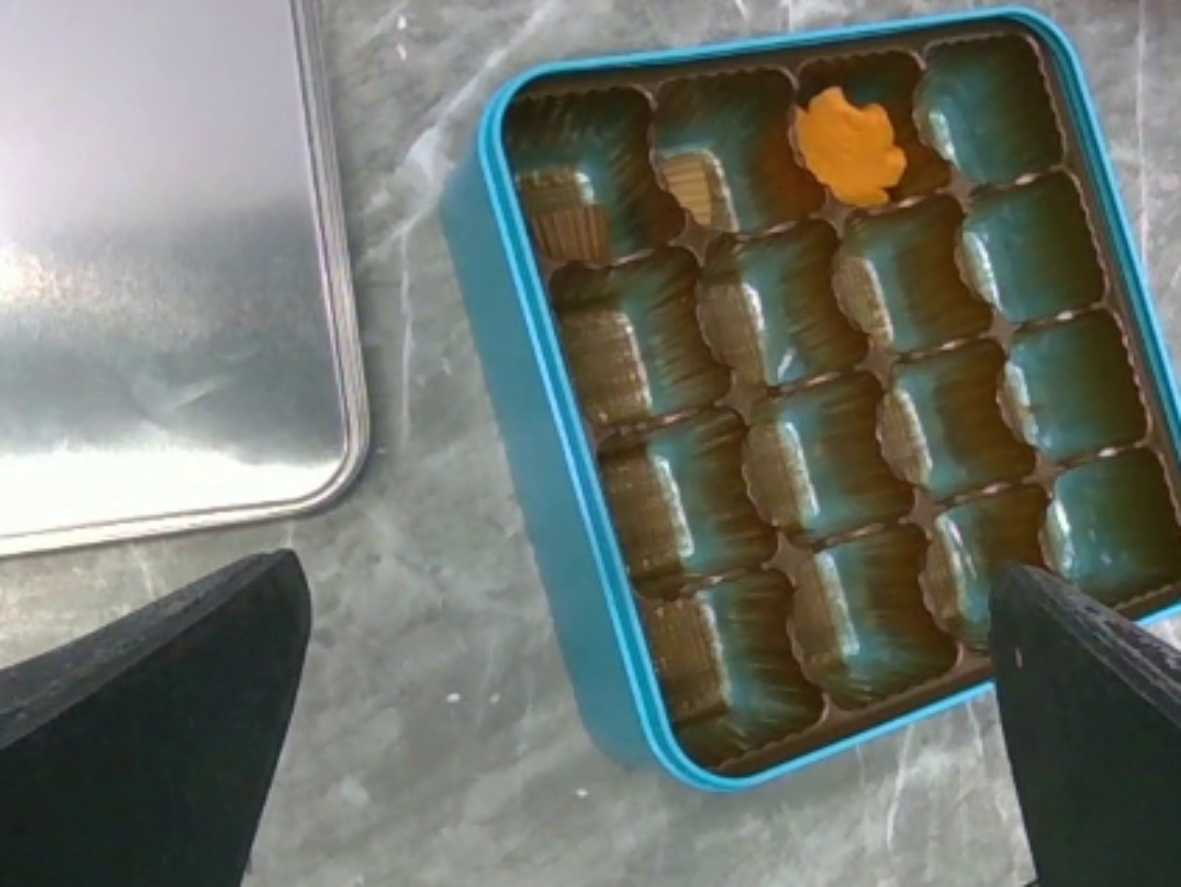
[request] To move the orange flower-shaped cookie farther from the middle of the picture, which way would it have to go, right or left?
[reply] right
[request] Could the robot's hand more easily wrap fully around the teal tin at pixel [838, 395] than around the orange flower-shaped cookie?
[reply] no
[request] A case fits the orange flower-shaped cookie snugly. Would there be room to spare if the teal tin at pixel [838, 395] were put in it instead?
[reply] no
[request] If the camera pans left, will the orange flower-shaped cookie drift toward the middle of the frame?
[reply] no
